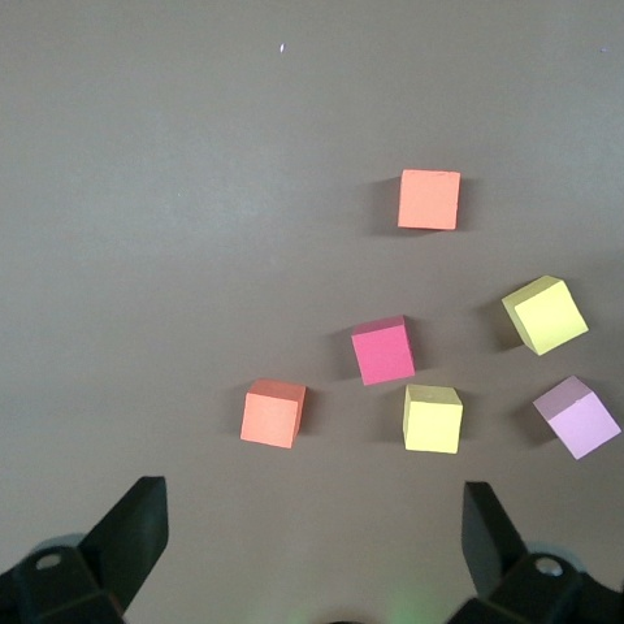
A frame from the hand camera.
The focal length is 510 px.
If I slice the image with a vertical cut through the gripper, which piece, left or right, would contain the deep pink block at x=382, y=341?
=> right
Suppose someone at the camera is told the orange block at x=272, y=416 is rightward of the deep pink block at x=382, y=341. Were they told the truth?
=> no
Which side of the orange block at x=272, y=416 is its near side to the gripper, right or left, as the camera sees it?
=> right
